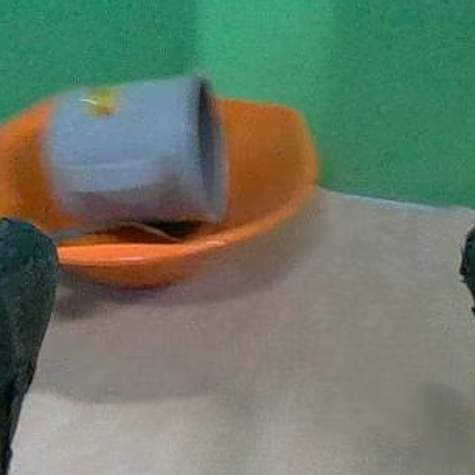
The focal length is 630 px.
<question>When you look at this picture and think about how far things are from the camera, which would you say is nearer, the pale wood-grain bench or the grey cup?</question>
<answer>It looks like the pale wood-grain bench is nearer.</answer>
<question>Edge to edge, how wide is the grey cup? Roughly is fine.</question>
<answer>About 10 cm.</answer>
